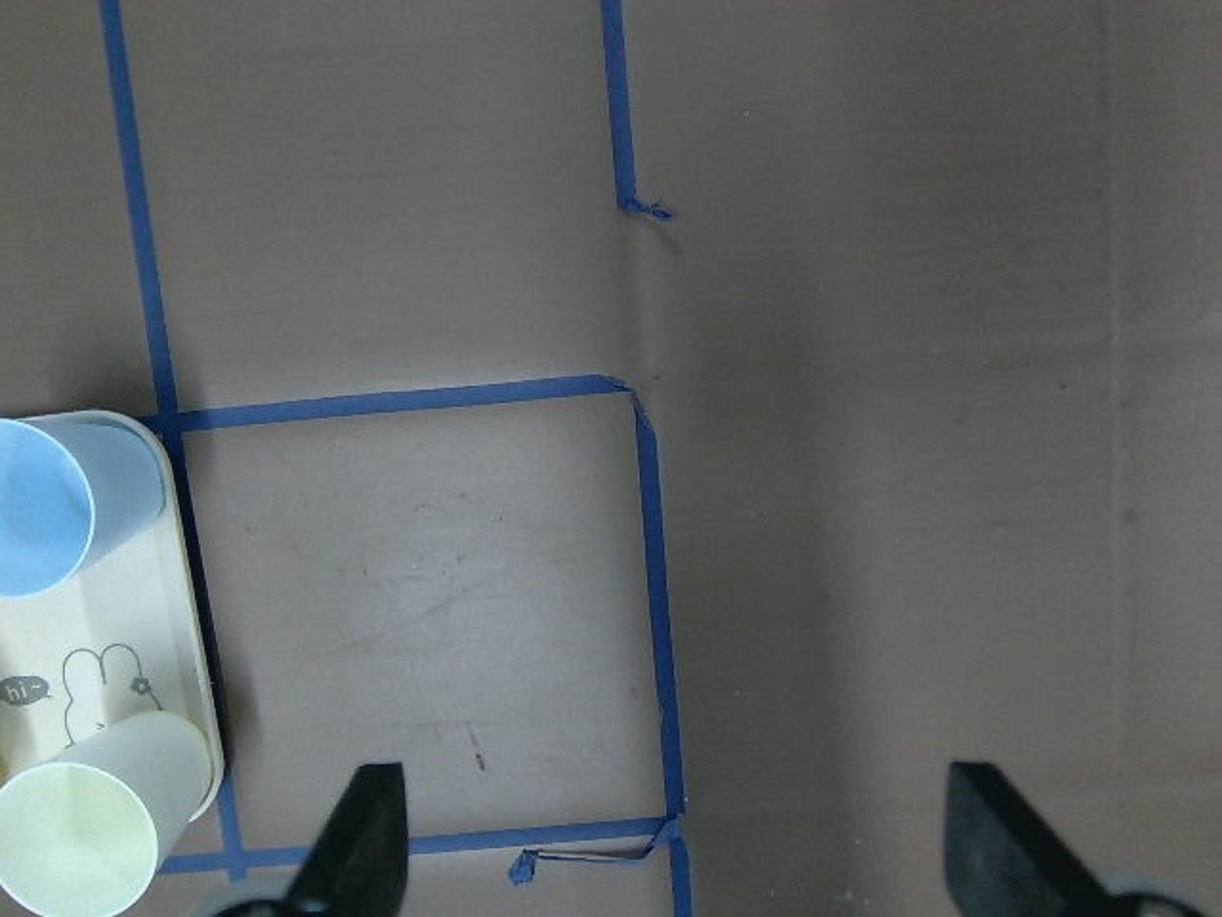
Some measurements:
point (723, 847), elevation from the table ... 0 cm.
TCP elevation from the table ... 30 cm.
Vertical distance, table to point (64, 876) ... 6 cm.
